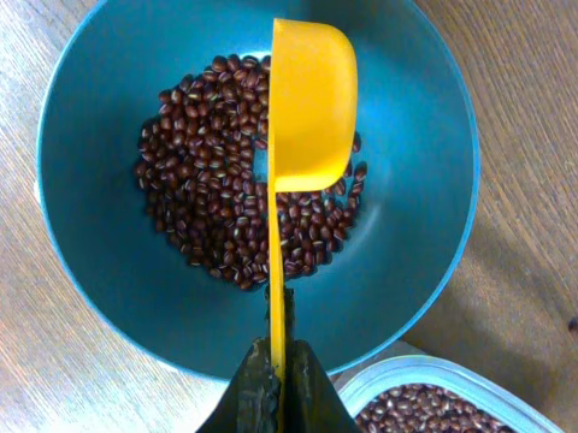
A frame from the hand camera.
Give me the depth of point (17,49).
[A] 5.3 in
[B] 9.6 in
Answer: B
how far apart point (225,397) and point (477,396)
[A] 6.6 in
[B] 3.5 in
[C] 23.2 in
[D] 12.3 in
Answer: A
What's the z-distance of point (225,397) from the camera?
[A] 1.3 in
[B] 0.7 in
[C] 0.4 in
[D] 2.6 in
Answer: D
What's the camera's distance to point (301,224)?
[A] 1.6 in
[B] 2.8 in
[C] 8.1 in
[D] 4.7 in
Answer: C
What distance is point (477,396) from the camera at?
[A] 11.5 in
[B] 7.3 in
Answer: B
